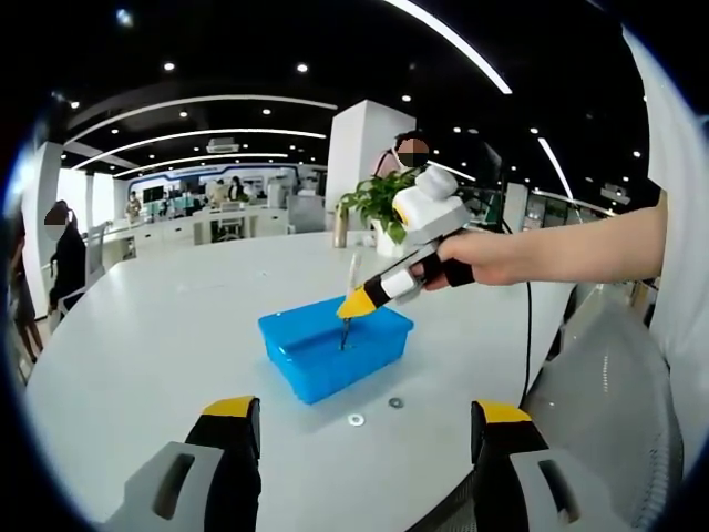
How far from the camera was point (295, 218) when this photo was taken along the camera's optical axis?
2.47 metres

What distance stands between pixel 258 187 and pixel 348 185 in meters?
2.79

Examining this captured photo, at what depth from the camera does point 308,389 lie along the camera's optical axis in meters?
0.21

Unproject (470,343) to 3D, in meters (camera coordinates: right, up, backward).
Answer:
(0.173, -0.094, -0.361)

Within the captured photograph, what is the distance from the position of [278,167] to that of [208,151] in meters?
1.82

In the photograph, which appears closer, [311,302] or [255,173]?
[311,302]

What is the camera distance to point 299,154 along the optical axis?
4.52 m

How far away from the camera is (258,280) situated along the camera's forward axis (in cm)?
53.8

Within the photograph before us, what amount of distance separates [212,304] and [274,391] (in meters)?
0.28

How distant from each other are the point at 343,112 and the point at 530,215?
14.903 feet

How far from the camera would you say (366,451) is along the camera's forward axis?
0.18m

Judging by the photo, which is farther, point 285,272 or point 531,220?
point 531,220

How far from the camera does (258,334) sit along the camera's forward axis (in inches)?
13.33

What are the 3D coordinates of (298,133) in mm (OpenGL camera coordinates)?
(-1419, 3156, -3897)

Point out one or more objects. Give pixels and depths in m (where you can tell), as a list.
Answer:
- washers (357, 421): 0.212 m
- container (334, 349)

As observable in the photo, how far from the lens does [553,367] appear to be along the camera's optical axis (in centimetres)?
28.8

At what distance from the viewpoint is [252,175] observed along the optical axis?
435.1 centimetres

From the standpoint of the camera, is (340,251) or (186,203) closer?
(340,251)
